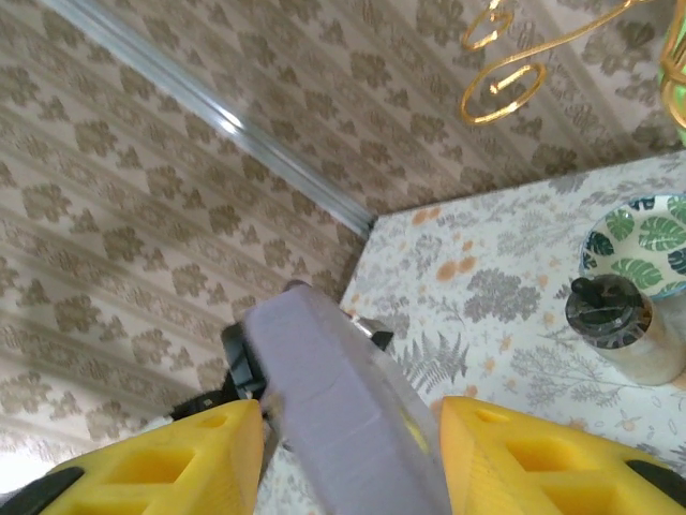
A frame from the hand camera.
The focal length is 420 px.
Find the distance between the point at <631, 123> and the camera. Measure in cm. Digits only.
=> 51.5
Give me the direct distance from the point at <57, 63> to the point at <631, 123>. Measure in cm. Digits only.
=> 89.6
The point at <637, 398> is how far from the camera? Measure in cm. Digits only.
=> 40.1
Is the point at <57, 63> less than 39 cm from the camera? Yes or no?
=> no
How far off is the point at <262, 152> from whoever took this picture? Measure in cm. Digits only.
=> 90.3
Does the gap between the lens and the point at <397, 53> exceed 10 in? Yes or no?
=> yes
